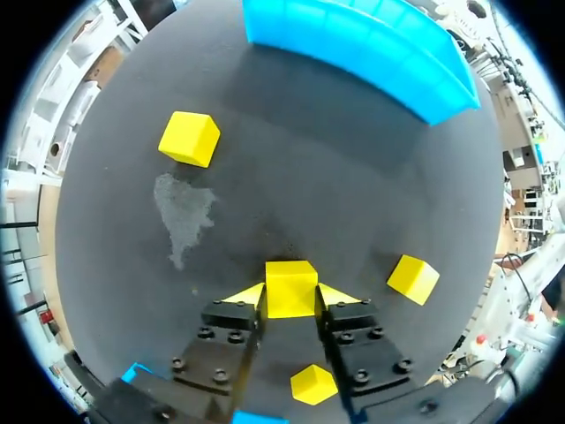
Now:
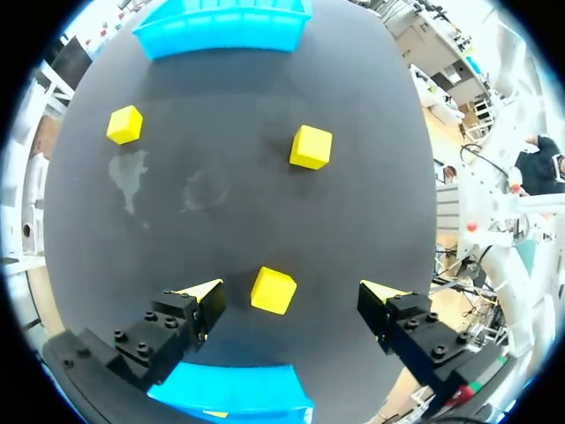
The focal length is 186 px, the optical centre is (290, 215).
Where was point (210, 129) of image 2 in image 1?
[318, 210]
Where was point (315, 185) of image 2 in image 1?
[393, 309]
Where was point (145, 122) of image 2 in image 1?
[221, 141]
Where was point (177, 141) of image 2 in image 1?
[266, 206]
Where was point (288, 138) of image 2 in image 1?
[395, 255]
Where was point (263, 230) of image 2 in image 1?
hidden
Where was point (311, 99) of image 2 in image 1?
[430, 207]
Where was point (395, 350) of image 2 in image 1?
on the gripper
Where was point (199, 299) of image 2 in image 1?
on the gripper
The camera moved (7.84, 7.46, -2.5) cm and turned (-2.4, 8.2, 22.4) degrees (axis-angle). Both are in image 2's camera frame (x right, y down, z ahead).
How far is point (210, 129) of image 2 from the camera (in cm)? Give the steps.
Match in image 1: (318, 210)
Lens distortion: too large to triangulate
Estimated depth ≈ 16.2 cm
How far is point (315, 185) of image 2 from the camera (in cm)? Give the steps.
Match in image 1: (393, 309)
Lens distortion: too large to triangulate
Estimated depth ≈ 18.6 cm
